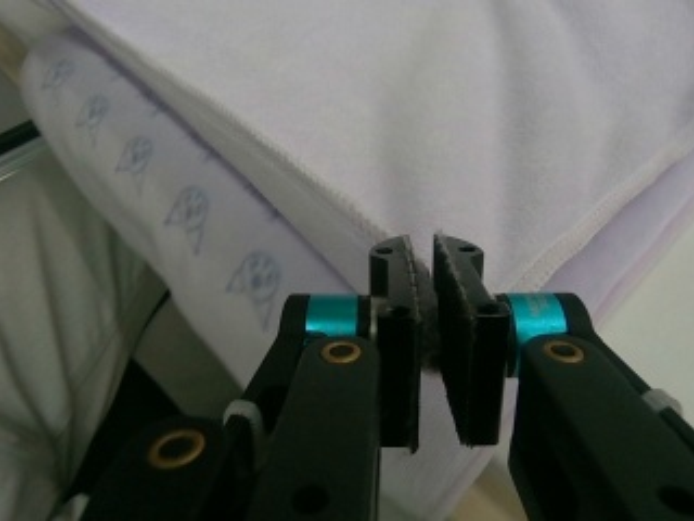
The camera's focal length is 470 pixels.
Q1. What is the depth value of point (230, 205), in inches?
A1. 8.1 in

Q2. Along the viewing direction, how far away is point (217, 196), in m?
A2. 0.211 m

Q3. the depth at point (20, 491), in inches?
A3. 12.6 in

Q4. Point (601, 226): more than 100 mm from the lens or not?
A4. Yes

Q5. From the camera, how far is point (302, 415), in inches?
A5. 2.3 in

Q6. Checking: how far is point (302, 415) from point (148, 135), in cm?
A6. 21.9 cm

